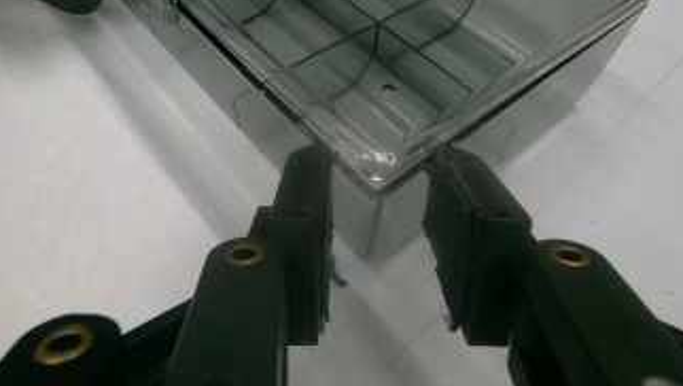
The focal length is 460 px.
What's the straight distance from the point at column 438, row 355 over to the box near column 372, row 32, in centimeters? ~11.0 centimeters
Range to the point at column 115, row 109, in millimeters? ~168 millimeters
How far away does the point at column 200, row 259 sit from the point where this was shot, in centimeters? ~13.8 centimeters
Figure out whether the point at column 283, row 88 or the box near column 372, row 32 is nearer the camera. the point at column 283, row 88
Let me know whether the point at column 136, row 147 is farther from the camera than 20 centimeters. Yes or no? no
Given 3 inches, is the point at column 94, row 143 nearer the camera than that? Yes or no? no
